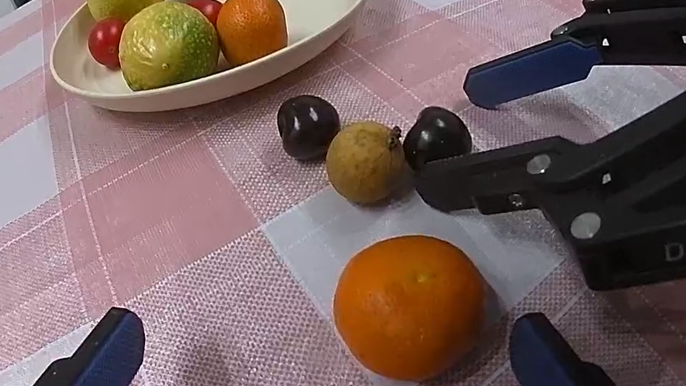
Input: I need the width of the tan round fruit at (364,158).
A. 26 mm
B. 49 mm
Output: A
